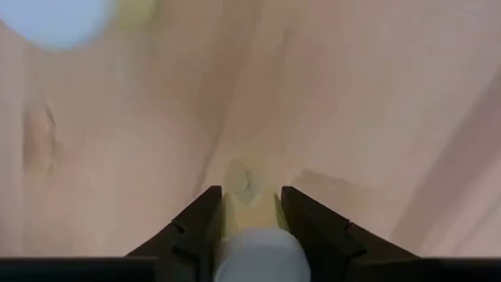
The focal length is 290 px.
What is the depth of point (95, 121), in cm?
14.2
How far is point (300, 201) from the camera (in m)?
0.09
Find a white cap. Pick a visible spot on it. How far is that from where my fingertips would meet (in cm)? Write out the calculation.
Where the fingertips would meet: pixel (256, 196), depth: about 10.9 cm
White cap: pixel (261, 278), depth: about 7.8 cm
Forward = object depth - fingertip depth = 7.8 - 10.9 = -3.1 cm
Right of the fingertips: about -0.1 cm
Down from the fingertips: about 1.7 cm
Straight-line distance = sqrt(forward^2 + right^2 + down^2) = sqrt((-3.1)^2 + (-0.1)^2 + 1.7^2) = 3.5 cm
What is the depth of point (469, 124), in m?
0.14
